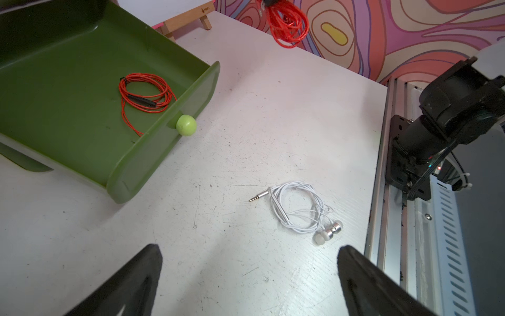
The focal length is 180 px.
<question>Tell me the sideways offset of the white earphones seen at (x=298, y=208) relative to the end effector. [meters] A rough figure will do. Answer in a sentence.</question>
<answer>Compared with the fingertips, the white earphones seen at (x=298, y=208) sits off to the side by 0.06 m right.</answer>
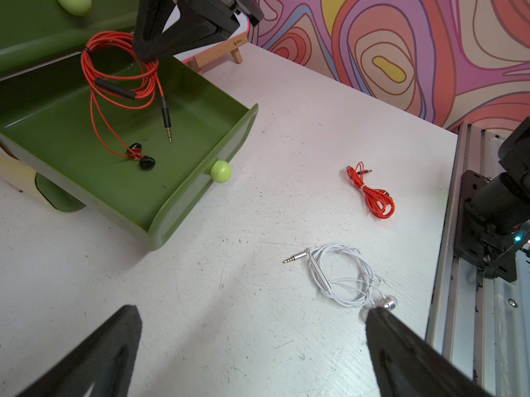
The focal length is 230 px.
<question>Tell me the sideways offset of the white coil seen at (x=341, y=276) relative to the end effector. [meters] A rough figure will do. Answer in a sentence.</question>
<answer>Compared with the fingertips, the white coil seen at (x=341, y=276) sits off to the side by 0.10 m right.</answer>
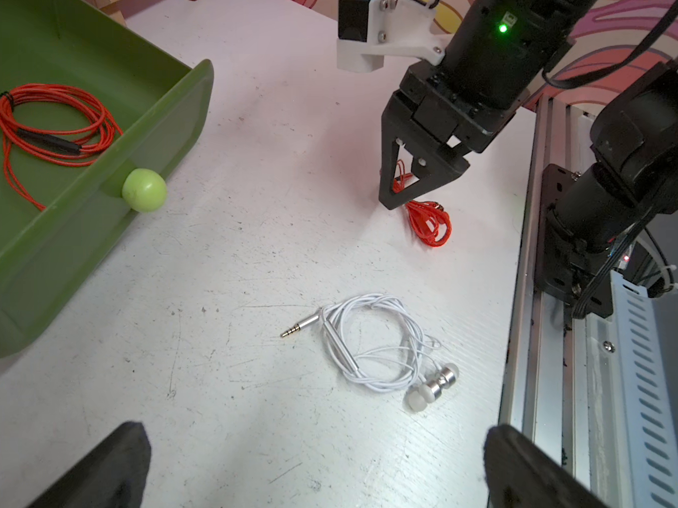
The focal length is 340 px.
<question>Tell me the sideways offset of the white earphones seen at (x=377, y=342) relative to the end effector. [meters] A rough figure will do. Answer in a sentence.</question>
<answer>Compared with the fingertips, the white earphones seen at (x=377, y=342) sits off to the side by 0.04 m right.</answer>
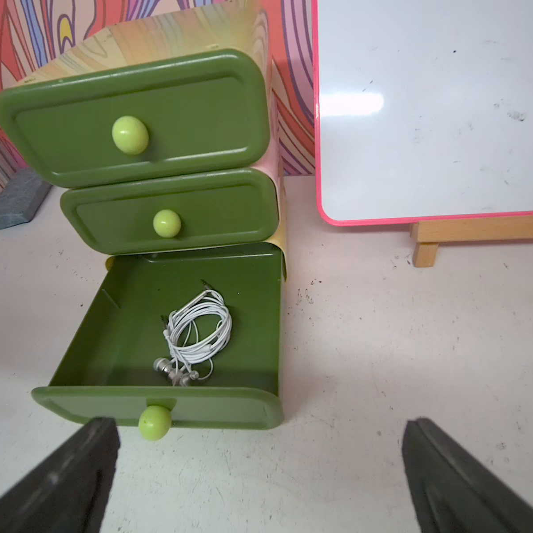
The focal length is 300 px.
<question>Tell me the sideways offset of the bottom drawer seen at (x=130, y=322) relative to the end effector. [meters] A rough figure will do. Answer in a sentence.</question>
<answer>Compared with the fingertips, the bottom drawer seen at (x=130, y=322) sits off to the side by 0.16 m left.</answer>
